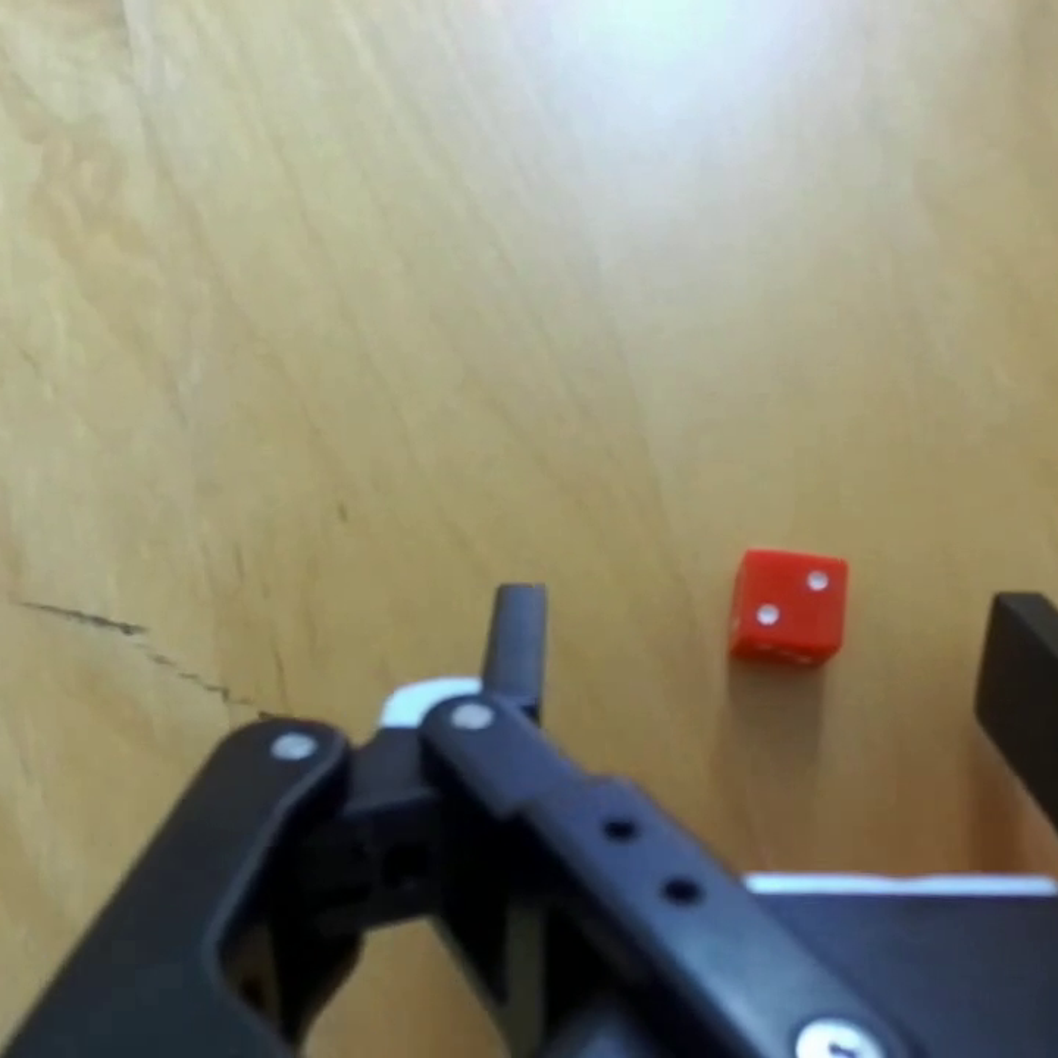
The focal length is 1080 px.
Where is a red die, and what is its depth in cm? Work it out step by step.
Pixel: (789, 585)
Edge pixels: (734, 601), (843, 614)
Apparent size = √((843 − 734)² + (614 − 601)²) = 110 px
Physical size ≈ 1.6 cm
Distance from the camera = focal length × physical size / apparent size = 1080 × 1.6 / 110 = 15.7 cm
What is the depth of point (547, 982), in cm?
10.1
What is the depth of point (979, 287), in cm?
19.4
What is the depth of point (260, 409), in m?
0.189
